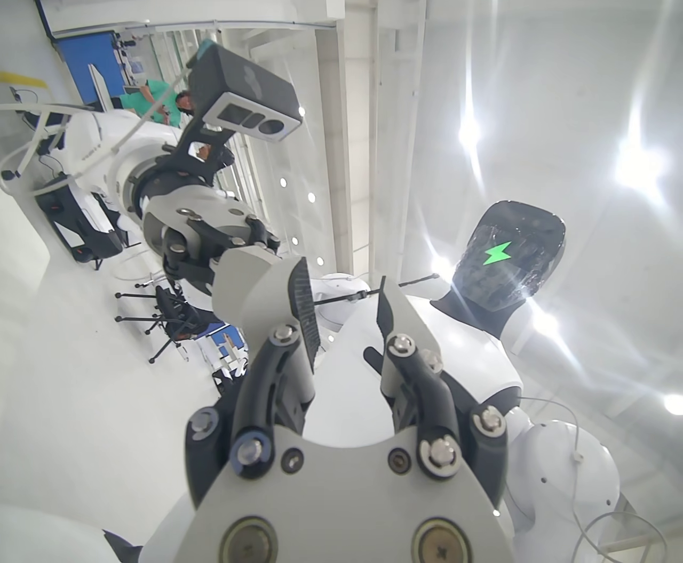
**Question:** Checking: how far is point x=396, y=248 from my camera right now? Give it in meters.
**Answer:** about 5.203 m

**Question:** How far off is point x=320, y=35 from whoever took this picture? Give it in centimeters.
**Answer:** about 372.8 cm

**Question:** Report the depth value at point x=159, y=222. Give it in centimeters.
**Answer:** about 16.6 cm

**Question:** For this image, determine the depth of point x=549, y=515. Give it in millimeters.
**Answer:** about 256 mm

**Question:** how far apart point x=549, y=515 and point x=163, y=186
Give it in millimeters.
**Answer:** about 500 mm

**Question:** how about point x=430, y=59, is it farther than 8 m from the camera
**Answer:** no

